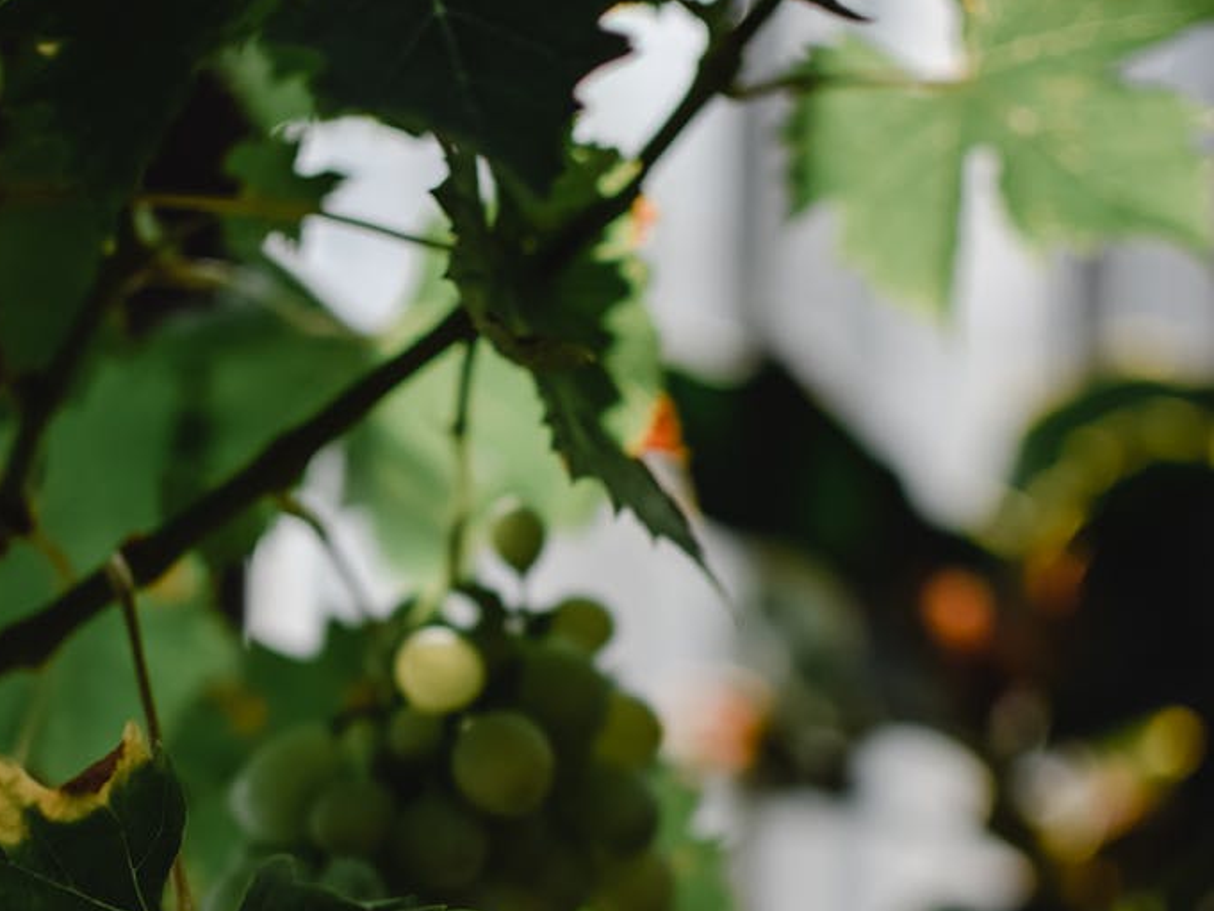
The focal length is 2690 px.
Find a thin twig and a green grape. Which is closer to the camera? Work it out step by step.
Thin twig: pixel (410, 355), depth ≈ 33.7 cm
Green grape: pixel (284, 783), depth ≈ 38.9 cm
Comparison: 33.7 < 38.9
Answer: thin twig
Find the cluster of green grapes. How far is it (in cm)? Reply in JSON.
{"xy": [483, 772], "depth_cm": 37.7}
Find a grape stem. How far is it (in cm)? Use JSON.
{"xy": [152, 722], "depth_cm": 33.6}
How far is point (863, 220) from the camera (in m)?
0.446
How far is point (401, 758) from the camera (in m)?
0.392
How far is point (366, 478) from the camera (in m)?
0.461
